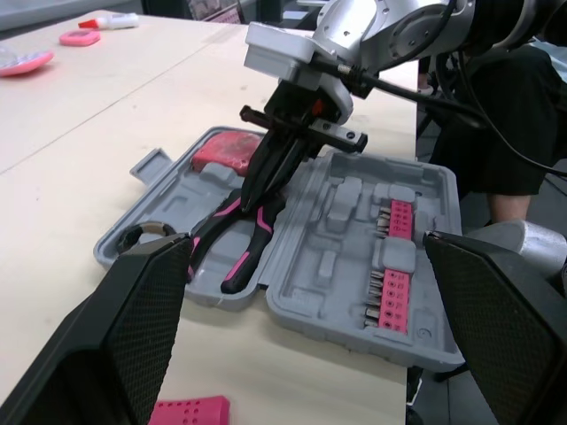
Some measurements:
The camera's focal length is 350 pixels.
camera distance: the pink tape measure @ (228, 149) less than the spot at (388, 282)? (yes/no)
no
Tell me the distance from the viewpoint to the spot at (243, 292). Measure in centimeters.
The camera is 22.2 cm from the spot at (243, 292).
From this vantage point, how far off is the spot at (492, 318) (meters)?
Close to 0.070 m.
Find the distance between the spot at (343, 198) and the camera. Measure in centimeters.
About 29.0 cm.
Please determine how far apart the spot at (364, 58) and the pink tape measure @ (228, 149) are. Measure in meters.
Best guess: 0.148 m.
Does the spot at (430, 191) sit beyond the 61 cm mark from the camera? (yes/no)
no
